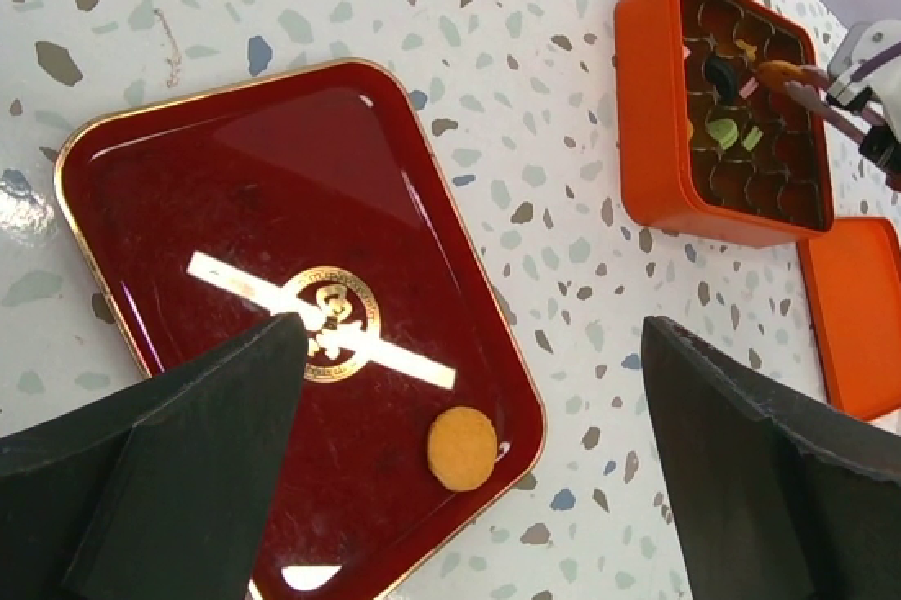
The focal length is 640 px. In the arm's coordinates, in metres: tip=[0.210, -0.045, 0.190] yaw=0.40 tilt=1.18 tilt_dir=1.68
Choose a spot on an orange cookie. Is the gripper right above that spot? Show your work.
Orange cookie: pixel (461, 438)
Where the gripper would land: (263, 355)
Error right in the image ≈ 0.103 m
Error up in the image ≈ -0.041 m
Image right, in the arm's axes = (cos(yaw), sin(yaw)) = (cos(0.40), sin(0.40)) = (0.921, 0.389)
Image up, in the arm's axes = (-sin(yaw), cos(yaw)) = (-0.389, 0.921)
Move = error right × image right + error up × image up = 0.103 × (0.921, 0.389) + (-0.041) × (-0.389, 0.921) = (0.111, 0.002) m
Goal = tip + move = (0.210, -0.045) + (0.111, 0.002) = (0.321, -0.043) m
Distance to move = √(0.111² + 0.002²) = 0.111 m
Lined up (within 0.02 m)? 0.111 ≥ 0.02, so no
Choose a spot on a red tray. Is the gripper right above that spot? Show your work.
Red tray: pixel (298, 177)
Where the gripper would land: (263, 355)
Error right in the image ≈ 0.010 m
Error up in the image ≈ 0.087 m
Image right, in the arm's axes = (cos(yaw), sin(yaw)) = (cos(0.40), sin(0.40)) = (0.921, 0.389)
Image up, in the arm's axes = (-sin(yaw), cos(yaw)) = (-0.389, 0.921)
Move = error right × image right + error up × image up = 0.010 × (0.921, 0.389) + 0.087 × (-0.389, 0.921) = (-0.025, 0.084) m
Goal = tip + move = (0.210, -0.045) + (-0.025, 0.084) = (0.185, 0.039) m
Distance to move = √((-0.025)² + 0.084²) = 0.088 m
Lined up (within 0.02 m)? 0.088 ≥ 0.02, so no
